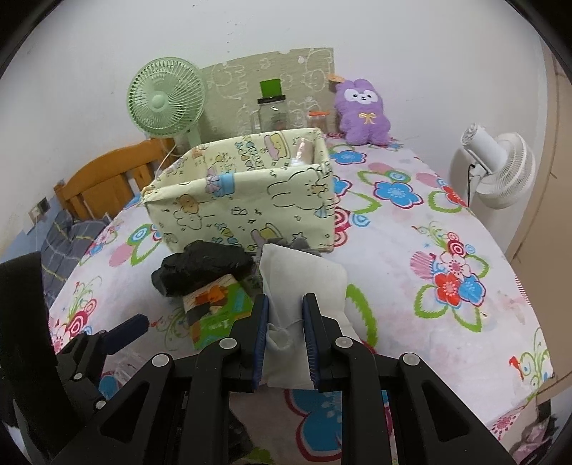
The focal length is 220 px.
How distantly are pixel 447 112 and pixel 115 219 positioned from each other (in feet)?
3.365

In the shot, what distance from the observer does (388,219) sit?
0.848ft

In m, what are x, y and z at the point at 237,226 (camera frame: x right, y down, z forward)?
(-0.046, -0.018, 0.214)

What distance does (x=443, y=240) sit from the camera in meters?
0.216

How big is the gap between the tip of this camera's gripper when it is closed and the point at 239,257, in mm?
94

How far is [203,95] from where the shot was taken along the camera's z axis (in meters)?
0.397

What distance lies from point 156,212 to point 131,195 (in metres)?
0.820

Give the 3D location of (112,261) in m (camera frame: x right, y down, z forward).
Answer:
(-0.284, 0.027, 0.281)

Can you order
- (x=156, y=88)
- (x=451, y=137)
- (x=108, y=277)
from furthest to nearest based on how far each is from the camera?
(x=451, y=137), (x=156, y=88), (x=108, y=277)

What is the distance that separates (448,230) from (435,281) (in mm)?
95

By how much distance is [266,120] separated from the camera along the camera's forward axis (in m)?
0.483

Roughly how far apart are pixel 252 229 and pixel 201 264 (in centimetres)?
6.0

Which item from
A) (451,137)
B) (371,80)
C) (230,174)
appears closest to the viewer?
(230,174)

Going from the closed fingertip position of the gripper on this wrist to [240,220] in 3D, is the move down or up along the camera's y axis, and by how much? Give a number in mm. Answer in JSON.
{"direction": "up", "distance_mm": 60}

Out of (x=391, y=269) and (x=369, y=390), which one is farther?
(x=391, y=269)

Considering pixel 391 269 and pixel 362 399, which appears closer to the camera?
pixel 362 399

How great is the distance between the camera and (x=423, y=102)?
0.488 m

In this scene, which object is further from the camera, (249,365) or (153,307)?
(153,307)

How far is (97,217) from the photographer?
856mm

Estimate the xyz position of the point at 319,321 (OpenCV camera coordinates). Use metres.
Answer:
(0.016, 0.033, 0.092)

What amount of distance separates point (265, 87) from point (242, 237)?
427 millimetres

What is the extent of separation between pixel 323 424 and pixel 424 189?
35.2 cm

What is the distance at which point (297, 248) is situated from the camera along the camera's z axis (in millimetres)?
205

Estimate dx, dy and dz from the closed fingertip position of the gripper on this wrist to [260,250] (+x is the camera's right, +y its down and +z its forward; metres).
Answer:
(-0.026, -0.031, 0.103)

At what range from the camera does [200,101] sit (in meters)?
0.404

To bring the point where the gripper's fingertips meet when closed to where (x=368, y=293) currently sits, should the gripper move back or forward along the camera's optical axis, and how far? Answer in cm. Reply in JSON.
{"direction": "forward", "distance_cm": 5.6}

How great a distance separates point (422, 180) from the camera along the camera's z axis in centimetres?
32.8
